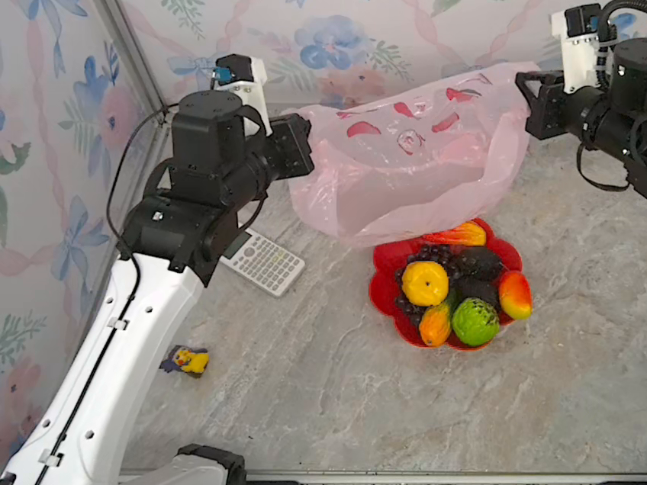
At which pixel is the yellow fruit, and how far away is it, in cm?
(425, 283), 86.6 cm
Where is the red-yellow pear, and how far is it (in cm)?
(515, 292), 88.0 cm
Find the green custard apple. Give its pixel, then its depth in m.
(474, 321), 0.830 m
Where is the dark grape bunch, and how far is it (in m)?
(444, 254), 0.973 m
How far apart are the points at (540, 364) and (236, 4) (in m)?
0.84
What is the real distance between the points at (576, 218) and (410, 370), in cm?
43.1
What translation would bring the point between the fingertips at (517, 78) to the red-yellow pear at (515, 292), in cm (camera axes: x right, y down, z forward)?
2.8, 30.8, 14.9
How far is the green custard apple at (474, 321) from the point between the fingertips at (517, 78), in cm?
35.6
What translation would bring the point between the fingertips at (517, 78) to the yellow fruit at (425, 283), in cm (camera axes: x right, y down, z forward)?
-11.2, 29.1, 13.5
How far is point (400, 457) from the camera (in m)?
0.80
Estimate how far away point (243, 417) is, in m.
0.84
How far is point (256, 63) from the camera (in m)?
0.64
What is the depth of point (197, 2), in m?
1.09
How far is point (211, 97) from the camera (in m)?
0.54
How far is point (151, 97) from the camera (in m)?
1.23
